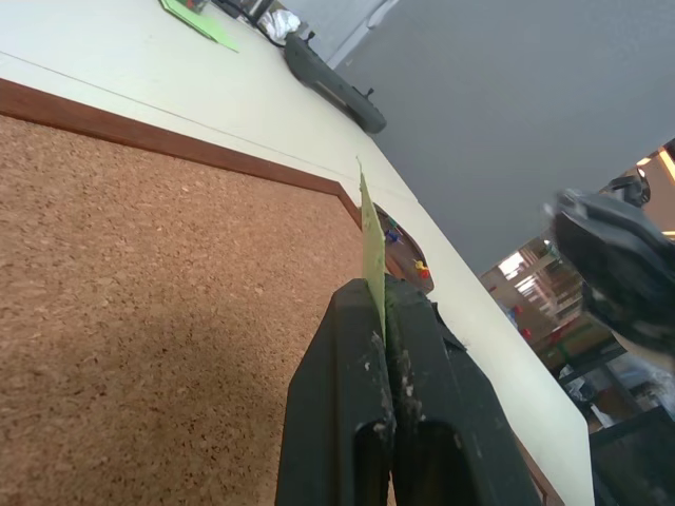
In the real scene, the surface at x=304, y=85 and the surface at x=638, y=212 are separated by 54 cm, point to point.
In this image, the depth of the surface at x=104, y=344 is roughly 11 cm.
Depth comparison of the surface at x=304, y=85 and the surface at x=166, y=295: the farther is the surface at x=304, y=85.
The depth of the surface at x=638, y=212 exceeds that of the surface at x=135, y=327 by 3 cm.
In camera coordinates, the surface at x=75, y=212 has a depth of 13 cm.
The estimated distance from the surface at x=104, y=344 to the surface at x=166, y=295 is 3 cm.
